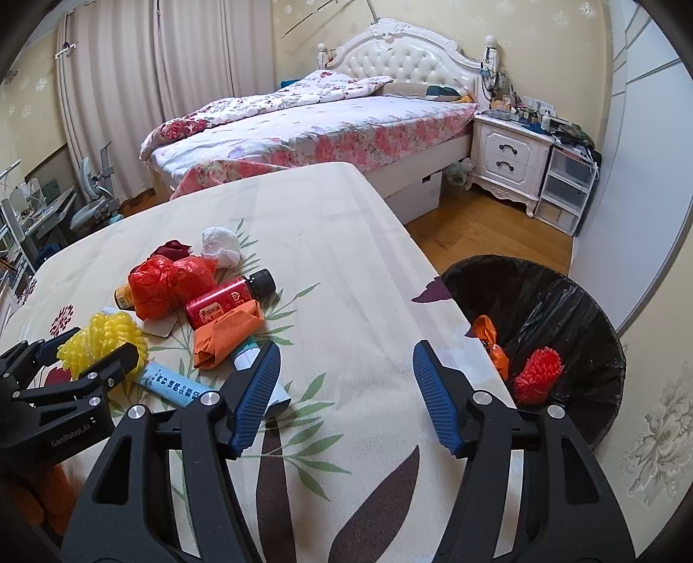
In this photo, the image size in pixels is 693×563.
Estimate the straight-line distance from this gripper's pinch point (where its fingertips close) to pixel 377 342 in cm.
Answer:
3.9

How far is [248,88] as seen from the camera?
2304 mm

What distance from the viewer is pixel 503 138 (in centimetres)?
127.0

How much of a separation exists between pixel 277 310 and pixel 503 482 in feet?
0.571

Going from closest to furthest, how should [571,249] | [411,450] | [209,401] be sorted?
[209,401]
[411,450]
[571,249]

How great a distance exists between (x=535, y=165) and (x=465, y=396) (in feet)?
5.735

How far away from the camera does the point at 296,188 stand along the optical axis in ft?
1.114

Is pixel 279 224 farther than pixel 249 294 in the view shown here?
Yes

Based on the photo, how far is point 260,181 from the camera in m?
0.372

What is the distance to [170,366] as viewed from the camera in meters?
0.153

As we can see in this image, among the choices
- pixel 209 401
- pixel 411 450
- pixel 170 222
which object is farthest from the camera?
pixel 170 222

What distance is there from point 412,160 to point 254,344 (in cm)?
117.0

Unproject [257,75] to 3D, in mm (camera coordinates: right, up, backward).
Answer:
(-1028, 2340, -2273)

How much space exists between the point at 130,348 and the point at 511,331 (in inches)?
16.21

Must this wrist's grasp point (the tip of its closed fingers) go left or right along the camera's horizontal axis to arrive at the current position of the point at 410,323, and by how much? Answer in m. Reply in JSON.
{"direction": "right", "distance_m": 0.040}

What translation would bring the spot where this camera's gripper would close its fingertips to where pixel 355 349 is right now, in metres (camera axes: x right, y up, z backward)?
(0.004, -0.007, -0.032)

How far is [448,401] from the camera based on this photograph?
0.076 m

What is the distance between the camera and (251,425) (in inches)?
2.93

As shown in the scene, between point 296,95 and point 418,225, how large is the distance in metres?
1.070

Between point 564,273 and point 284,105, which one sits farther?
point 284,105

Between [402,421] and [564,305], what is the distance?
0.981 feet

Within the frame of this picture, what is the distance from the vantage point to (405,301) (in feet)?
0.611

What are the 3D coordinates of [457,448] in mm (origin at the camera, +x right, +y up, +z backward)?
(32, -49, -61)

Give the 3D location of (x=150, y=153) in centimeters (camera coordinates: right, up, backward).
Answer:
(-112.5, 71.9, -108.5)

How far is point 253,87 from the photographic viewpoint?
233.0 cm

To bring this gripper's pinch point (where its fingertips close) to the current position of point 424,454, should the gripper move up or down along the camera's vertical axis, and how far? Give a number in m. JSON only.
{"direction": "down", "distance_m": 0.053}

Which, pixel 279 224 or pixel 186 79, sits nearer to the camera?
pixel 279 224
